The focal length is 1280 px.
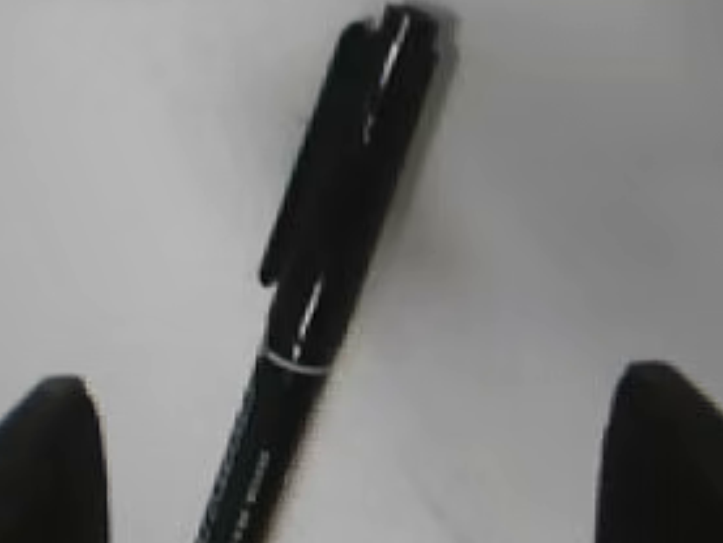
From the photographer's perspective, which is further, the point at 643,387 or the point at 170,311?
the point at 170,311

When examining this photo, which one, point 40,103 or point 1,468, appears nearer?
point 1,468

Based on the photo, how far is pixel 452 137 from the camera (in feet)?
0.546

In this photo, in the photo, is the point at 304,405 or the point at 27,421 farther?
the point at 304,405

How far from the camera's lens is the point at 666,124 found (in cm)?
16.3

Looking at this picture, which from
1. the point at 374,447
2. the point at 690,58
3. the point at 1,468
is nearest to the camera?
the point at 1,468

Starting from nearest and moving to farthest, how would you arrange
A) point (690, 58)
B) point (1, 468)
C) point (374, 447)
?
point (1, 468) < point (690, 58) < point (374, 447)

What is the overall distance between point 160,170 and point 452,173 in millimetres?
39

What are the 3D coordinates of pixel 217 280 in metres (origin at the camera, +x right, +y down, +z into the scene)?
(-0.020, 0.001, 0.176)

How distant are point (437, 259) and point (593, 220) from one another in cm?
2.1

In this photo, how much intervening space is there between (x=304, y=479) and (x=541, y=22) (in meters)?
0.072

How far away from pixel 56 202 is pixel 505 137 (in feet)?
0.202

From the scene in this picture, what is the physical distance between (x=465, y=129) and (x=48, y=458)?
0.082 meters

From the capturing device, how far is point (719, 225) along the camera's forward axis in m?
0.166

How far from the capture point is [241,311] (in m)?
0.177

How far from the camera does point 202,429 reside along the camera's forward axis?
0.182m

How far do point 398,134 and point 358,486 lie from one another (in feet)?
0.174

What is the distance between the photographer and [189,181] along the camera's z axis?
172mm

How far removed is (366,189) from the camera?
0.162 metres

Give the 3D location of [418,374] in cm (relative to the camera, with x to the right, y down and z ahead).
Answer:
(0.8, 1.4, 17.7)

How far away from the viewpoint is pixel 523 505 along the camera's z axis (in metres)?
0.181

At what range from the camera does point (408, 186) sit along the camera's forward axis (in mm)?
169

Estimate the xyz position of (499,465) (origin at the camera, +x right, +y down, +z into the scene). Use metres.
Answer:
(0.019, 0.027, 0.179)
